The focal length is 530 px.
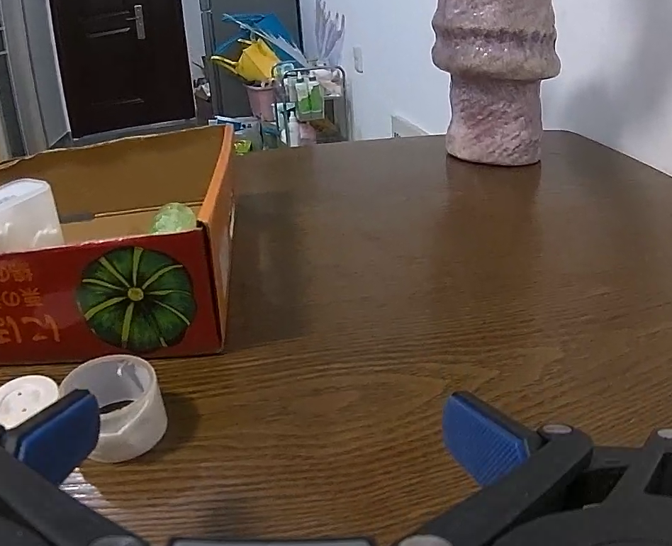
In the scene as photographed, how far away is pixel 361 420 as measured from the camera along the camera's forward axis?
219 mm

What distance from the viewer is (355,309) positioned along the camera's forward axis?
0.298 metres

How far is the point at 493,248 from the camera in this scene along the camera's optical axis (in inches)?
14.17

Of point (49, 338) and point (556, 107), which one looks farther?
point (556, 107)

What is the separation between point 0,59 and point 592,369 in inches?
168.90

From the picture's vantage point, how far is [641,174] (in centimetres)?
50.8

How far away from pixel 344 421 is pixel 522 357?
9.9 cm

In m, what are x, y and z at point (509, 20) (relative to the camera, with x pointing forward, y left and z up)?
(0.442, -0.170, 0.236)

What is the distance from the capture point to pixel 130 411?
0.190 metres

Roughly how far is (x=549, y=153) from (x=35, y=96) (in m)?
4.053

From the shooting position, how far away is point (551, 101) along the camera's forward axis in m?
0.729

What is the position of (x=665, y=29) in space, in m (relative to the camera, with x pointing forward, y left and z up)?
(0.464, -0.380, 0.268)

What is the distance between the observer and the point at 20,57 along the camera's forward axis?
3.279 metres

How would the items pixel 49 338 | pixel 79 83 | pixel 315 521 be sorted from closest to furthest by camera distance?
1. pixel 315 521
2. pixel 49 338
3. pixel 79 83

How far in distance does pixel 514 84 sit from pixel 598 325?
306 millimetres

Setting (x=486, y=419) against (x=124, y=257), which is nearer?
(x=486, y=419)

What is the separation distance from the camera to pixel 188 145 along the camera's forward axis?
426 millimetres
